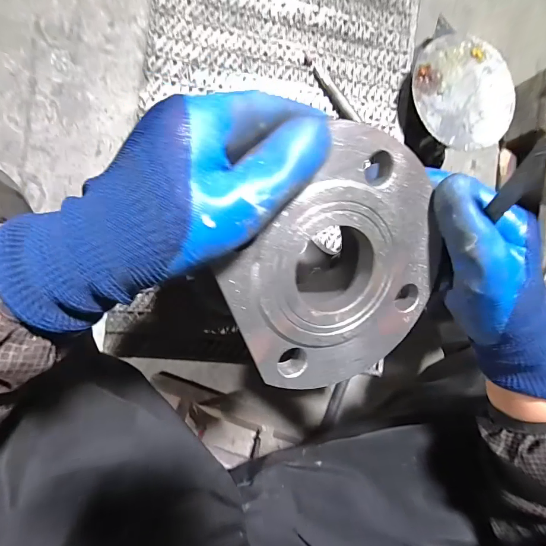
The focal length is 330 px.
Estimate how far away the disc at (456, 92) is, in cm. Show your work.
Opposite edges: (462, 34), (462, 150)
Physical span ≈ 16.8 cm
Span in pixels = 150 - 34 = 116 px
Depth = focal length · physical span / span in pixels = 330 · 16.8 / 116 = 47.8 cm
